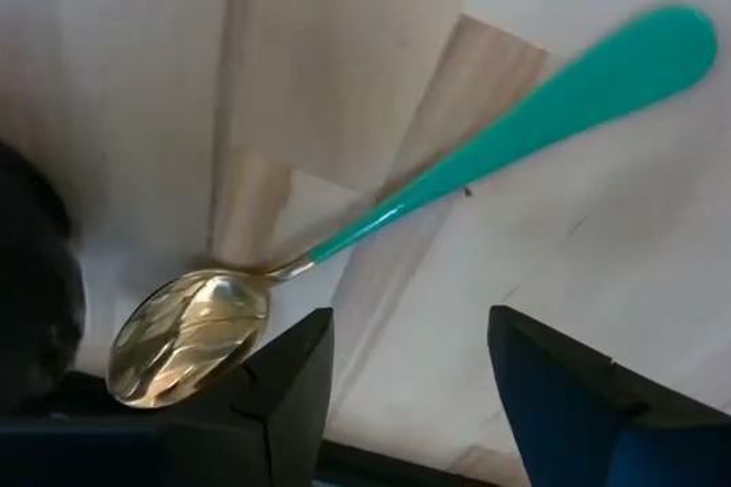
> If I crop the image to keep only what lies right of the gripper, will the green-handled spoon at [190, 332] still be in the crop?
No
> Someone faces the lens and wants the long glossy green handle at [650, 60]. Starting from the green-handled spoon at [190, 332], which way should they reach, their left or right?
Left
> If someone wrongly assumed the green-handled spoon at [190, 332] and the long glossy green handle at [650, 60] were equally far from the camera, would they underestimate or overestimate how big the long glossy green handle at [650, 60] is compared with the green-handled spoon at [190, 332]?
Overestimate
> Does the long glossy green handle at [650, 60] lie within pixel columns 0 to width / 2?
No
